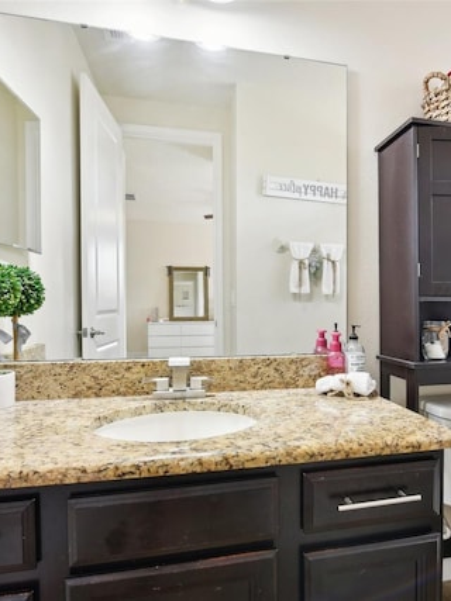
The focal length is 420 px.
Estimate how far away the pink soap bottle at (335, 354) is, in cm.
148.1
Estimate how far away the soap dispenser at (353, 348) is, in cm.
146.6
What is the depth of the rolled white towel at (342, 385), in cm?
135.0
